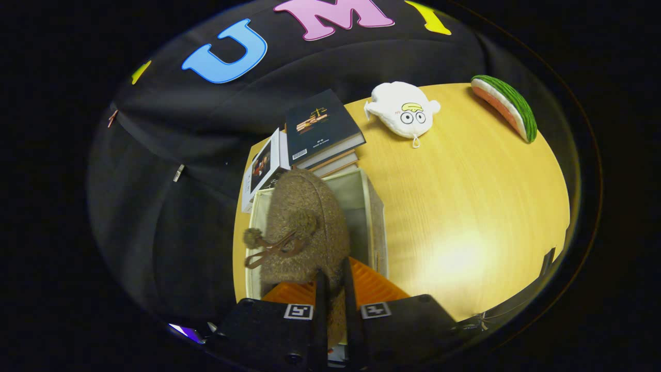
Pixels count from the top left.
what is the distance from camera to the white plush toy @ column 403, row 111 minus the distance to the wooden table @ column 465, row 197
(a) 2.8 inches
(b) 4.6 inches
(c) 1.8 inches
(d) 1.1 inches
(c) 1.8 inches
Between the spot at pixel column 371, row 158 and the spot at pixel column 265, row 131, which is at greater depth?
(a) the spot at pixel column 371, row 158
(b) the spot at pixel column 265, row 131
(b) the spot at pixel column 265, row 131
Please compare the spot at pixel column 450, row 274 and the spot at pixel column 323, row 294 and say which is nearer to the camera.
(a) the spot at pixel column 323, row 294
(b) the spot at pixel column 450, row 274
(a) the spot at pixel column 323, row 294
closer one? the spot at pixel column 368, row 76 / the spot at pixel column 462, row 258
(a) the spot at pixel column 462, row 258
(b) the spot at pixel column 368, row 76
(a) the spot at pixel column 462, row 258
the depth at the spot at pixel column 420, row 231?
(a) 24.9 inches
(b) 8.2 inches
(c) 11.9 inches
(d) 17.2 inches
(c) 11.9 inches
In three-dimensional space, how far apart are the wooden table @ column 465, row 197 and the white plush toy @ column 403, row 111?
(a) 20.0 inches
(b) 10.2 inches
(b) 10.2 inches
